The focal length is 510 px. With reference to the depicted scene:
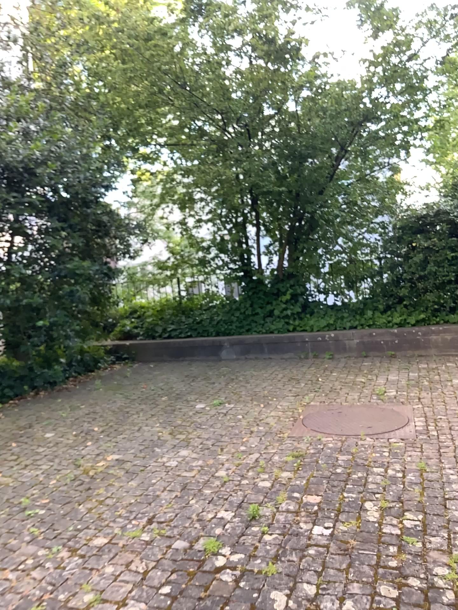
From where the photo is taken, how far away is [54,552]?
239 cm

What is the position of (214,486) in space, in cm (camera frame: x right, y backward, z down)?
(-8, -304, 111)

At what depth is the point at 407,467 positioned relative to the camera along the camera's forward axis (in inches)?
121

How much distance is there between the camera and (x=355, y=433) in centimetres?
376

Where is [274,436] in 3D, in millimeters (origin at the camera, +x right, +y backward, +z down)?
(351, -3881, 1044)

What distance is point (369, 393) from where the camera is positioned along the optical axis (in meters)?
4.88

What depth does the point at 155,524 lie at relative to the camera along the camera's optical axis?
261 centimetres

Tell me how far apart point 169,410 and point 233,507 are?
2.20 m

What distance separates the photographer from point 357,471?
121 inches

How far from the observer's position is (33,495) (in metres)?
3.04

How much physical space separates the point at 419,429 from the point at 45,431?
301 centimetres

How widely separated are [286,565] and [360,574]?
1.00ft

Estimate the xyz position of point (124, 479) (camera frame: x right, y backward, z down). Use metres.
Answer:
(-0.65, -3.23, 1.14)

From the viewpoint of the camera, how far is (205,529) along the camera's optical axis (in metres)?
2.53

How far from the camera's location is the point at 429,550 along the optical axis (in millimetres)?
2227
